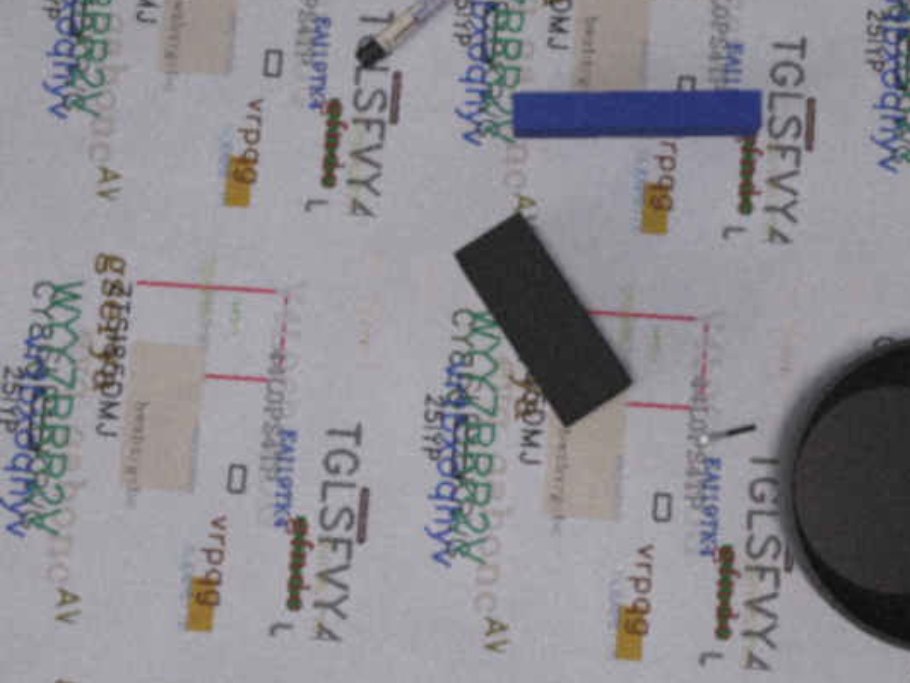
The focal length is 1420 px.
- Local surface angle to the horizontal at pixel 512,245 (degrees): 0
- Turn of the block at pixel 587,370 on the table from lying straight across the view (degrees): 57
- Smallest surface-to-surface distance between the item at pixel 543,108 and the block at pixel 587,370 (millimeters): 38
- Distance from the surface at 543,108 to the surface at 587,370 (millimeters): 111
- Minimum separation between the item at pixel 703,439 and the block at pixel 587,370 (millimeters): 34
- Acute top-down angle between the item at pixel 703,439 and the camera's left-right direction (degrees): 13
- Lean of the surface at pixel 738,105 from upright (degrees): 90
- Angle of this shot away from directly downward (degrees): 6
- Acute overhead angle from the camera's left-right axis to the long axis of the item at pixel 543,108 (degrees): 0
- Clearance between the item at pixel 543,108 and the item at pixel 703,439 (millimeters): 120
